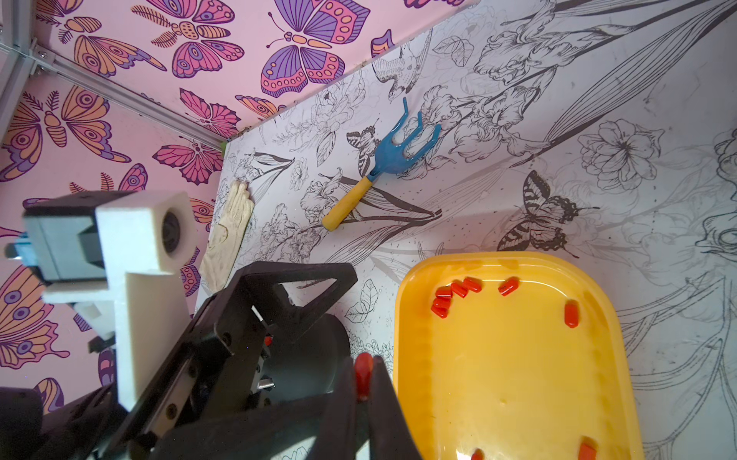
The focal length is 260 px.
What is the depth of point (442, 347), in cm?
28.8
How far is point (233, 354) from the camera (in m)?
0.15
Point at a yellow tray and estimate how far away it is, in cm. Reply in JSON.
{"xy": [510, 384], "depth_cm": 24.5}
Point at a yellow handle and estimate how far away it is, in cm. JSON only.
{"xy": [344, 206], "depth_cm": 40.1}
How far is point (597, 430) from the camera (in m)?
0.20
